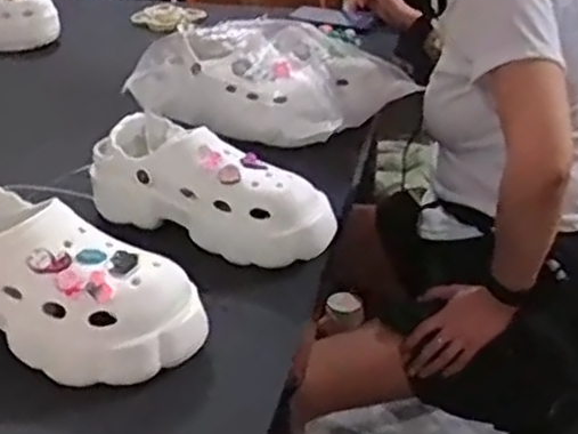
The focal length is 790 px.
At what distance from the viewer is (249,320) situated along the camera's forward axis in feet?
2.253

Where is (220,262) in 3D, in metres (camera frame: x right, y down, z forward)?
(-0.066, 0.044, 0.772)

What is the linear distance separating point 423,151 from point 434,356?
928 mm

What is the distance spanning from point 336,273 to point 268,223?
2.852 ft

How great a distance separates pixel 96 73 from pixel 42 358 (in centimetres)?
80.9

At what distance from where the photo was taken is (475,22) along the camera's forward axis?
3.273ft

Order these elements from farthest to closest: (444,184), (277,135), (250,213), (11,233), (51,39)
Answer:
(51,39), (444,184), (277,135), (250,213), (11,233)

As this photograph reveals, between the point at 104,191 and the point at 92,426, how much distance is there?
29.4 centimetres

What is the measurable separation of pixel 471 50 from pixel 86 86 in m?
0.646

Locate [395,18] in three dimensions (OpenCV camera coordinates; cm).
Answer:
(19.4, -36.1, 145.5)

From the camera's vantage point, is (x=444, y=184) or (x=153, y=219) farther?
(x=444, y=184)

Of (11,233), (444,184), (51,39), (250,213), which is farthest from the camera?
(51,39)

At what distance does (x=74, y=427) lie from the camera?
60.7 centimetres

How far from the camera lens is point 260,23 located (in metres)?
1.069

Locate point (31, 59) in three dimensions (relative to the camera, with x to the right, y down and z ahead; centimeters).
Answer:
(-42.2, -25.7, 133.5)

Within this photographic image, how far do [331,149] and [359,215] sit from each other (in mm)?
375

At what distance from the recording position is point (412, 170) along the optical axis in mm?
1704

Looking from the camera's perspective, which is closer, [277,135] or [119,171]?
[119,171]

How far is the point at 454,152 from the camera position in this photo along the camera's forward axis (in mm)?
1159

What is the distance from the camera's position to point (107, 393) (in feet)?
2.068

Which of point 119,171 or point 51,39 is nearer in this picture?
point 119,171

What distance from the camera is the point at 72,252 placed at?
2.107ft

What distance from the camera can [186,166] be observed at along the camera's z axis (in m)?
0.757
